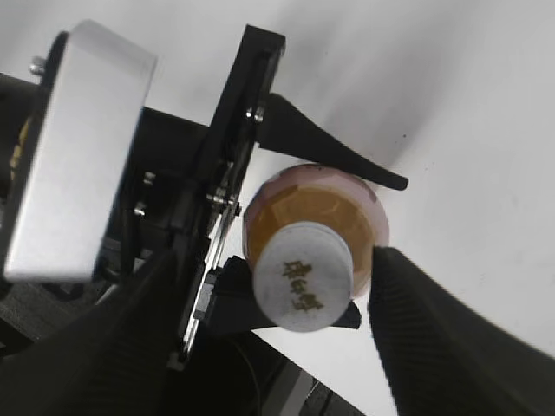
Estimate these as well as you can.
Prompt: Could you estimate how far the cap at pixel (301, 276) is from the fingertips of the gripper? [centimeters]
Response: 0.8 cm.

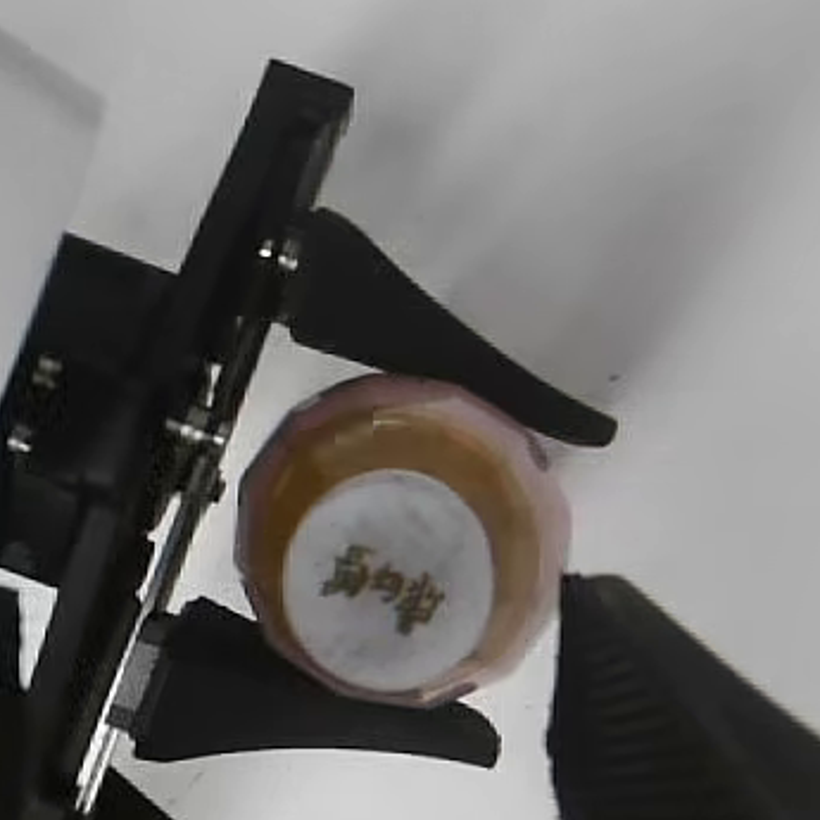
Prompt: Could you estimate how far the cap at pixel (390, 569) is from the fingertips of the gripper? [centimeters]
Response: 4.1 cm.

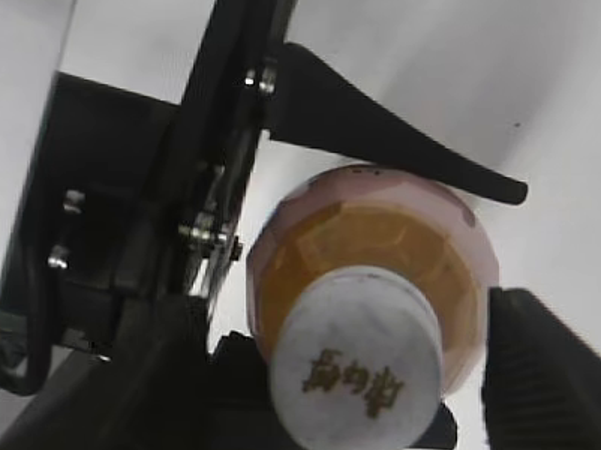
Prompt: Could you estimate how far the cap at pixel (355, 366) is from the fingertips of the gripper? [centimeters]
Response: 0.4 cm.

